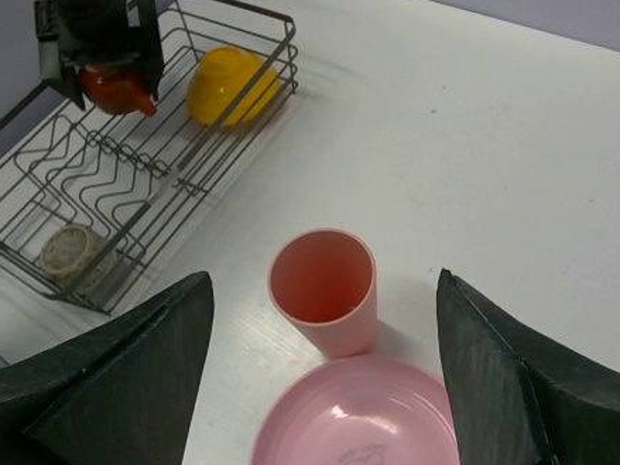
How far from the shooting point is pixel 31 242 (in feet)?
2.290

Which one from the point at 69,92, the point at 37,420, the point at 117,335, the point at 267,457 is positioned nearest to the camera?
the point at 37,420

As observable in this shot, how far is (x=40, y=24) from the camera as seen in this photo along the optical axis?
1.973 feet

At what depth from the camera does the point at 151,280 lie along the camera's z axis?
2.067 feet

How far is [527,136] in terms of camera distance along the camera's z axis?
62.5cm

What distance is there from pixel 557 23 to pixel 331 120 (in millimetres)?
321

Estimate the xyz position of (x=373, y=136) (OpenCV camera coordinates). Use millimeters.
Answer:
(78, -117, 673)

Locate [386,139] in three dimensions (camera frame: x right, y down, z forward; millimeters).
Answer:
(93, -113, 666)

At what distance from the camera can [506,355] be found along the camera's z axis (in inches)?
3.43

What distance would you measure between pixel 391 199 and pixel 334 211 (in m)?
0.066

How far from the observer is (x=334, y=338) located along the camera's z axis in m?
0.452

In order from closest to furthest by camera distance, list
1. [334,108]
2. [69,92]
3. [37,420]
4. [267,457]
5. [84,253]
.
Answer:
[37,420], [267,457], [84,253], [69,92], [334,108]

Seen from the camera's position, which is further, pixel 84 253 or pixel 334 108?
pixel 334 108

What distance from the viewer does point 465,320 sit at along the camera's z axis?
4.36 inches

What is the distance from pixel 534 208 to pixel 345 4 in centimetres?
44.1

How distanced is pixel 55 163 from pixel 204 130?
209 mm

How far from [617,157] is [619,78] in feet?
0.408

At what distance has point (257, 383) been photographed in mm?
541

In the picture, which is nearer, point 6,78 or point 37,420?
point 37,420

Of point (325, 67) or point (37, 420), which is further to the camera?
point (325, 67)

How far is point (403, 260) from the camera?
576mm

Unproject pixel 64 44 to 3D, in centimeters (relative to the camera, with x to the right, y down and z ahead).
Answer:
(-25.8, -19.8, 58.9)
